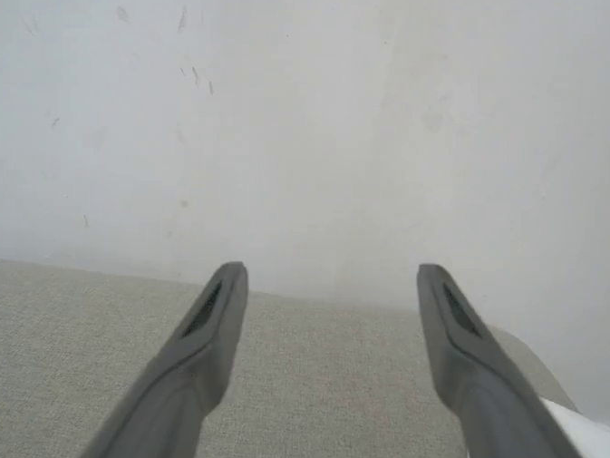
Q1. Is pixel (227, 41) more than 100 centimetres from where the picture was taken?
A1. nope

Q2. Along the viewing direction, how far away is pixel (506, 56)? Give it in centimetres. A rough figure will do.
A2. 49

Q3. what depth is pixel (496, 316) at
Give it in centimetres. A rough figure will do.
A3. 67

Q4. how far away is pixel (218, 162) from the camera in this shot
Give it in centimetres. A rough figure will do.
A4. 57

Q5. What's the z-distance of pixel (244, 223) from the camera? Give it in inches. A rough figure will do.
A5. 24

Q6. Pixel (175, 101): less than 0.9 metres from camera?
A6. yep

